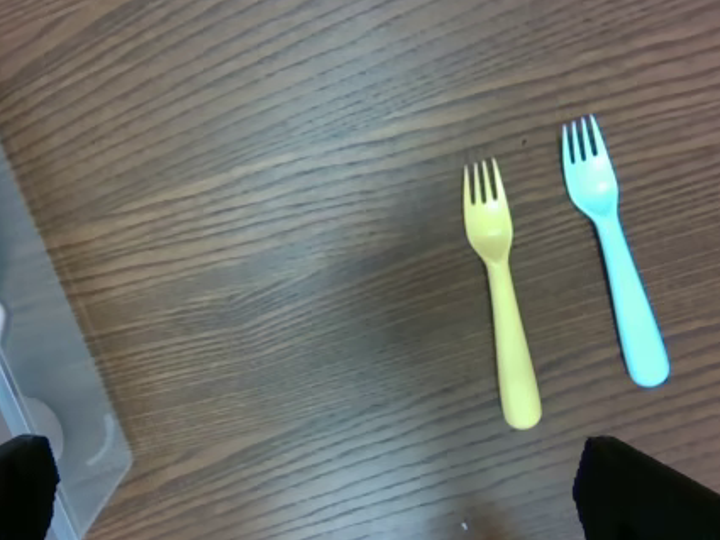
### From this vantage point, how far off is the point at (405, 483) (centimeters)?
35.3 cm

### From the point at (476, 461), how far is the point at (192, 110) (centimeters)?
27.6 cm

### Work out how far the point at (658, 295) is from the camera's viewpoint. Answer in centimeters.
33.1 cm

